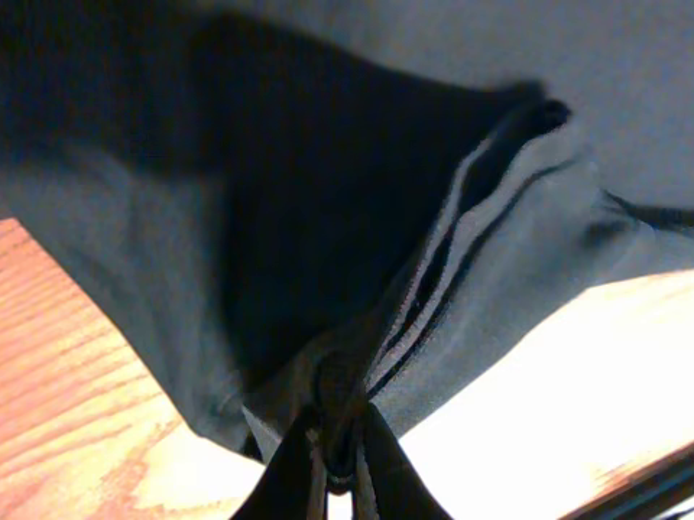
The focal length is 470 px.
1. From where this photo was taken, how far away is the spot at pixel x=334, y=247? Answer in centimeters. Format: JSON
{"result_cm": 17.9}
2. How far does the spot at pixel x=245, y=435 lie from the point of view of this shot? Answer in centimeters. Format: JSON
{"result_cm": 20.0}
3. Tell me the distance from the viewpoint to the spot at pixel x=135, y=266. Answer in centimeters. Format: JSON
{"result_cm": 16.4}
